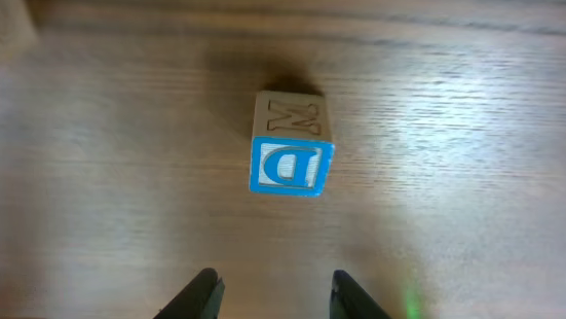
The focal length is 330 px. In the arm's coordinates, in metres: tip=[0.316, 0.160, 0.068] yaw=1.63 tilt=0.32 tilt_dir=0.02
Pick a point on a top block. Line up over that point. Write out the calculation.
Top block: at (292, 137)
Spot straight below the gripper: (274, 172)
Gap right in the picture ≈ 0.006 m
Gap up in the picture ≈ 0.017 m
Picture right, in the arm's axes = (cos(yaw), sin(yaw)) = (cos(1.63), sin(1.63)) = (-0.059, 0.998)
Picture up, in the arm's axes = (-sin(yaw), cos(yaw)) = (-0.998, -0.059)
Move = gap right * picture right + gap up * picture up = 0.006 * (-0.059, 0.998) + 0.017 * (-0.998, -0.059) = (-0.017, 0.005) m
Goal = tip + move = (0.316, 0.160) + (-0.017, 0.005) = (0.299, 0.165) m
Distance to move = sqrt((-0.017)^2 + 0.005^2) = 0.018 m
Lined up before the move (within 0.02 m)? 0.018 < 0.02, so yes
